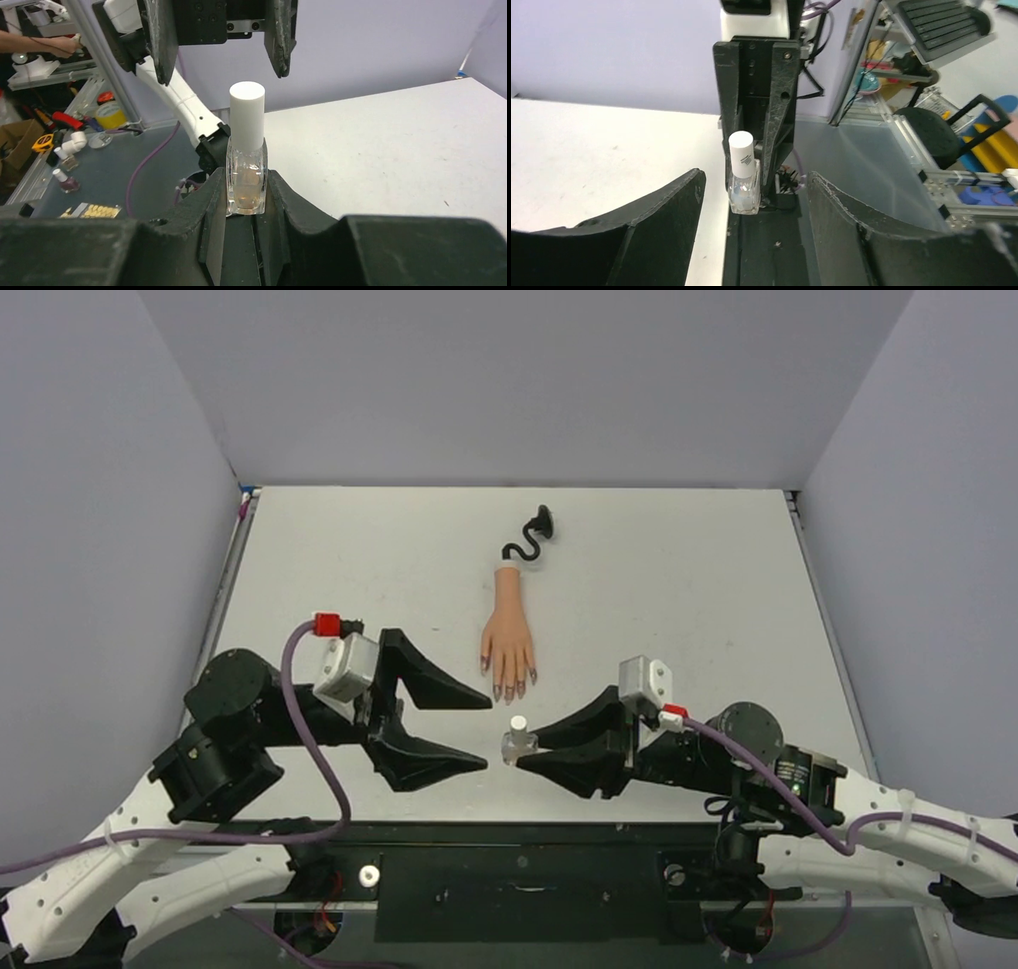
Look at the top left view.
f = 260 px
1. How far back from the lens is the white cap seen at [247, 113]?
Estimated at 4 in.
